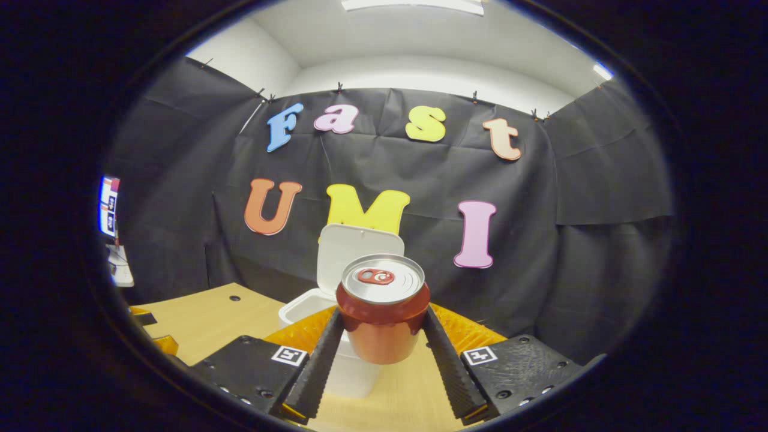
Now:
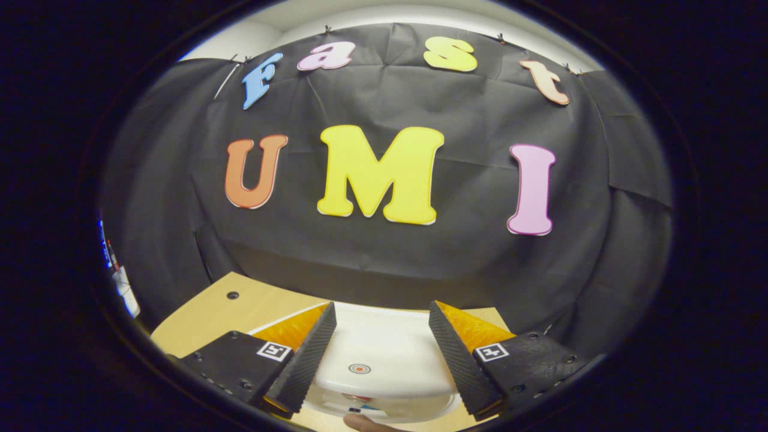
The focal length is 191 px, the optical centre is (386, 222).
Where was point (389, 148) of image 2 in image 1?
[372, 204]
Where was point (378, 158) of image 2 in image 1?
[364, 211]
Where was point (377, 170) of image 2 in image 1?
[363, 219]
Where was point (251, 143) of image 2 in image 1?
[272, 183]
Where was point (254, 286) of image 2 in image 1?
[253, 295]
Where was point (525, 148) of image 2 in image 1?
[470, 204]
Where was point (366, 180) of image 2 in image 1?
[354, 225]
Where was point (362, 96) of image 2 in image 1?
[358, 163]
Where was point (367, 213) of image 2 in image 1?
hidden
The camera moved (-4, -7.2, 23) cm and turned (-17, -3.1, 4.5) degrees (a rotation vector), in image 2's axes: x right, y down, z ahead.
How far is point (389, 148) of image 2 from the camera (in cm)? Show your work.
In image 1: (372, 204)
Lens distortion: too large to triangulate
Depth by eye: about 49.8 cm
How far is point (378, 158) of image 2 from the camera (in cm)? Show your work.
In image 1: (364, 211)
Lens distortion: too large to triangulate
Depth by eye: about 51.0 cm
